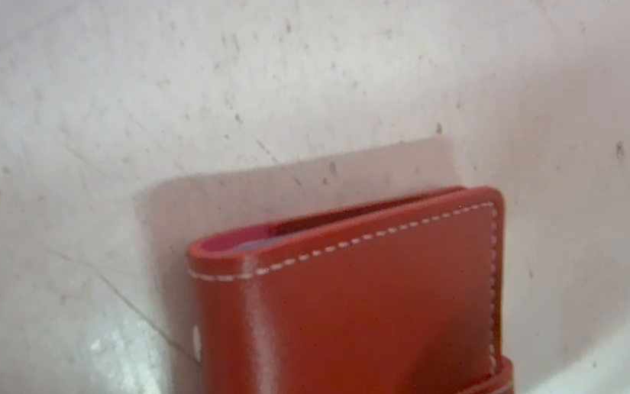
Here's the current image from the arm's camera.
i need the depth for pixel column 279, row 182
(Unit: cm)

Estimated at 10.0 cm.

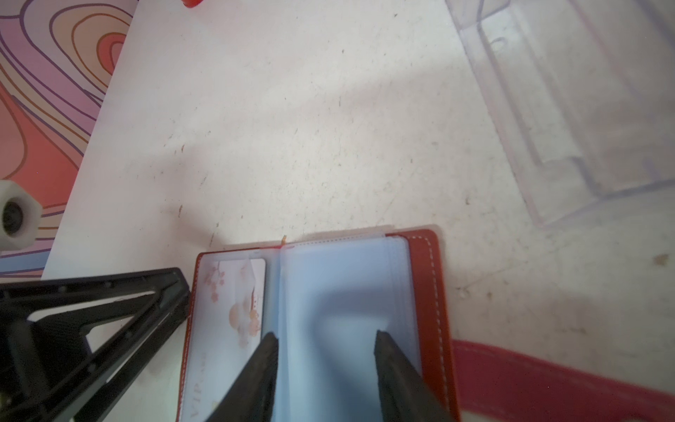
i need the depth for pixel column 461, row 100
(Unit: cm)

Estimated at 11.3 cm.

